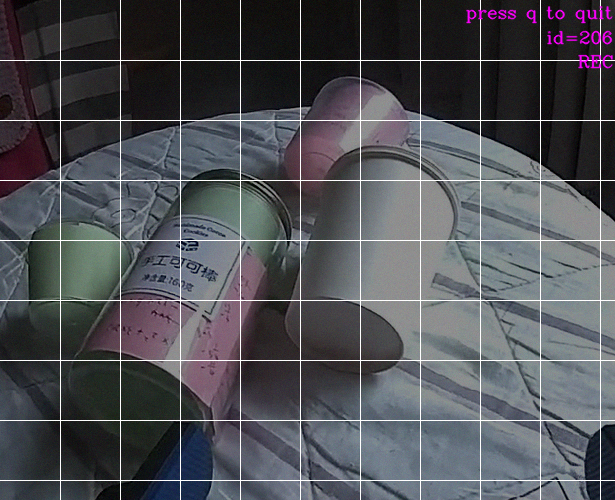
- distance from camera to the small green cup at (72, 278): 265 mm
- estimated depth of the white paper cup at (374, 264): 227 mm
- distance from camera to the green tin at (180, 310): 210 mm
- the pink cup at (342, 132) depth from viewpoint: 336 mm
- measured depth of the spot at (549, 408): 211 mm
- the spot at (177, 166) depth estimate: 442 mm
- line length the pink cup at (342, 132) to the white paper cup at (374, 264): 134 mm
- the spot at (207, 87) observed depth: 1383 mm
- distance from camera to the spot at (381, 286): 221 mm
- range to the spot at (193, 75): 1350 mm
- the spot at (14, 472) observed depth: 223 mm
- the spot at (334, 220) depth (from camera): 249 mm
